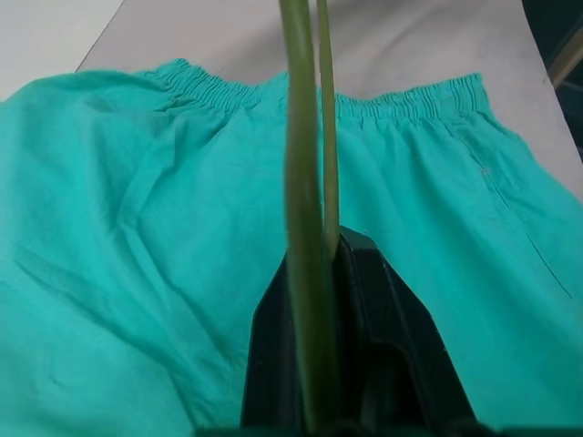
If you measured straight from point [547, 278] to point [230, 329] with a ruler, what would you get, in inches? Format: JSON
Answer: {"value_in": 6.4}
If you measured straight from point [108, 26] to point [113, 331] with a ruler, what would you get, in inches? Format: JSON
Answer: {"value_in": 10.5}
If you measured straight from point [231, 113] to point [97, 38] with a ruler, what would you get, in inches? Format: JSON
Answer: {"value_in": 6.1}
